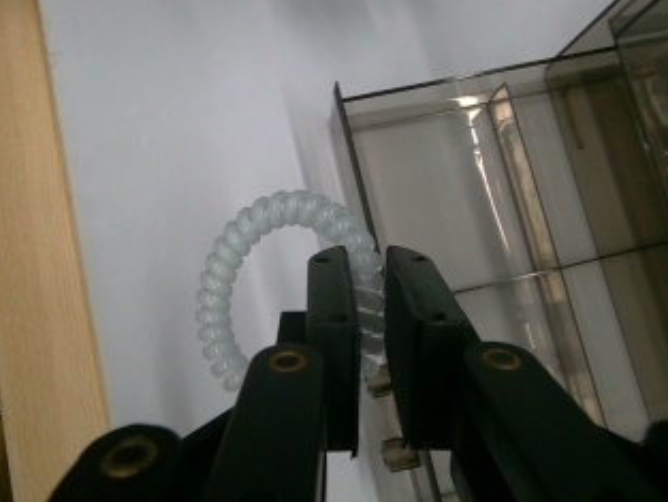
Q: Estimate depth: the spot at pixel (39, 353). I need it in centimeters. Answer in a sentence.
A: From the lens, the spot at pixel (39, 353) is about 18.3cm away.
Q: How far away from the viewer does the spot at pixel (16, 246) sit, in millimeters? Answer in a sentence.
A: In this image, the depth of the spot at pixel (16, 246) is roughly 187mm.
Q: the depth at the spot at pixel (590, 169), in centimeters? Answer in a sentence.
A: The spot at pixel (590, 169) appears at a camera distance of 19.4cm.
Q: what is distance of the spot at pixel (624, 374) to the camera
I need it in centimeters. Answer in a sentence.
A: The spot at pixel (624, 374) is at a depth of 18.5cm.
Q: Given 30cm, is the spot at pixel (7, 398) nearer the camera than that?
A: Yep
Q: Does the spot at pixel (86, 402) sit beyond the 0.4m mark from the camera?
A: Nope
